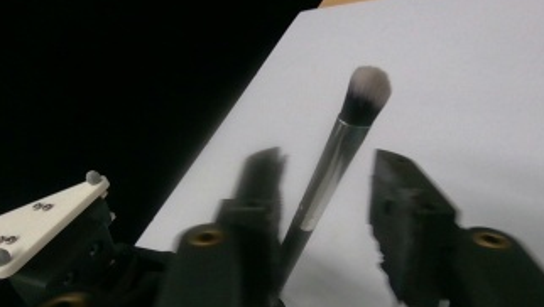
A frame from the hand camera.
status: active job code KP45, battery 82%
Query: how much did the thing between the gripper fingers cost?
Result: can't tell from a photo
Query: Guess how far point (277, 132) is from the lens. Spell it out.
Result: Forty-three centimetres.
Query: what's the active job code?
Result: the active job code is KP45.
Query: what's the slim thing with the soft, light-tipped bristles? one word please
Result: brush
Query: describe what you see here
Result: a makeup brush with a dark handle and a silvery section lies on a plain white surface, between two blurry black gripper fingers. the area to the upper left is very dark, and a pale piece with small screws shows at the left edge.
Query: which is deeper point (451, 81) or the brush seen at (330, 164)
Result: Point (451, 81).
